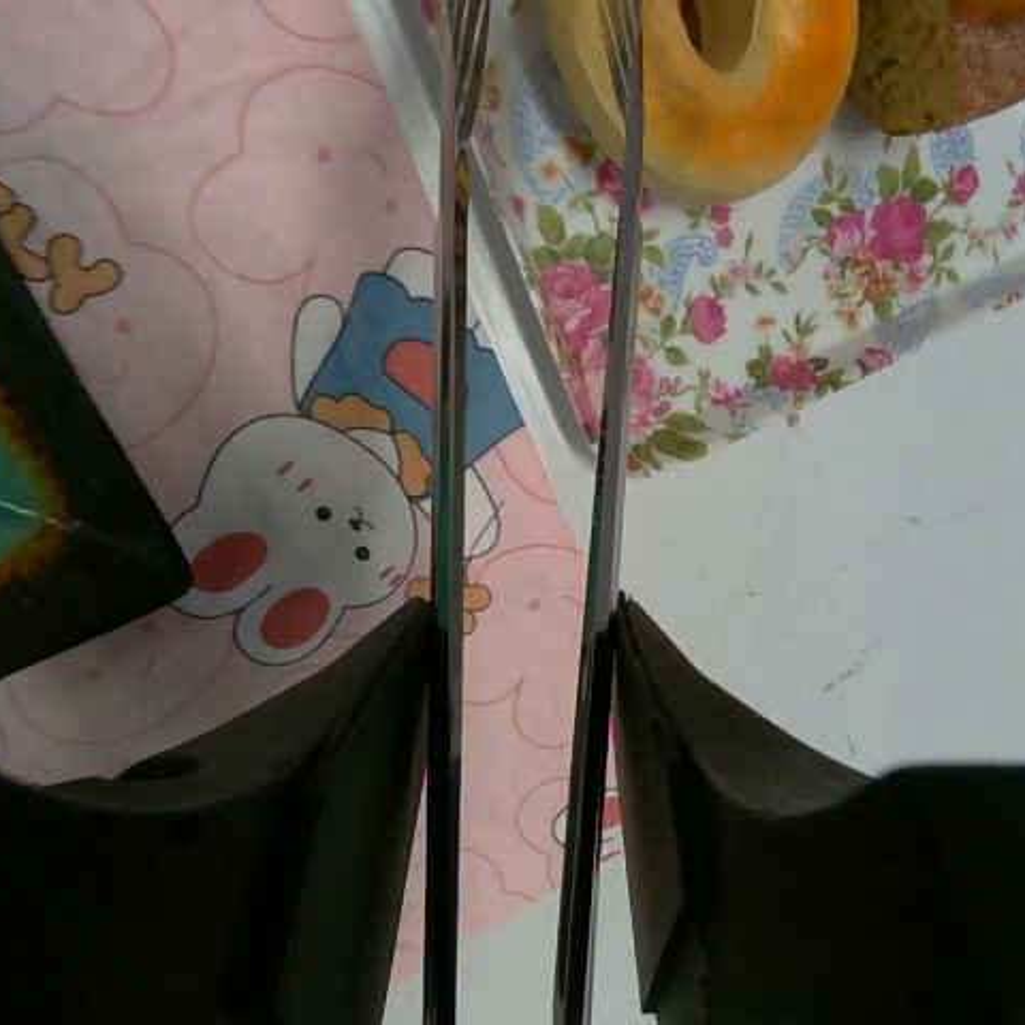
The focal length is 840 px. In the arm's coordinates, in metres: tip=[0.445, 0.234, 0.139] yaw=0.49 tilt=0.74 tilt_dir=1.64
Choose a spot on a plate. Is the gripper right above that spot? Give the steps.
Plate: pixel (24, 543)
Where the gripper would land: (405, 499)
Gap right in the picture ~ -0.100 m
Gap up in the picture ~ -0.002 m
Picture right, in the arm's axes = (cos(yaw), sin(yaw)) = (cos(0.49), sin(0.49)) = (0.882, 0.471)
Picture up, in the arm's axes = (-sin(yaw), cos(yaw)) = (-0.471, 0.882)
Move = gap right * picture right + gap up * picture up = -0.100 * (0.882, 0.471) + (-0.002) * (-0.471, 0.882) = (-0.087, -0.049) m
Goal = tip + move = (0.445, 0.234) + (-0.087, -0.049) = (0.358, 0.185) m
Distance to move = sqrt((-0.087)**2 + (-0.049)**2) = 0.100 m
Lined up (within 0.02 m)? 0.100 >= 0.02, so no
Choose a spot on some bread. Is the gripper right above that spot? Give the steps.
Bread: pixel (938, 62)
Where the gripper would land: (405, 499)
Gap right in the picture ~ 0.137 m
Gap up in the picture ~ 0.122 m
Picture right, in the arm's axes = (cos(yaw), sin(yaw)) = (cos(0.49), sin(0.49)) = (0.882, 0.471)
Picture up, in the arm's axes = (-sin(yaw), cos(yaw)) = (-0.471, 0.882)
Move = gap right * picture right + gap up * picture up = 0.137 * (0.882, 0.471) + 0.122 * (-0.471, 0.882) = (0.063, 0.172) m
Goal = tip + move = (0.445, 0.234) + (0.063, 0.172) = (0.508, 0.406) m
Distance to move = sqrt(0.063**2 + 0.172**2) = 0.183 m
Lined up (within 0.02 m)? 0.183 >= 0.02, so no
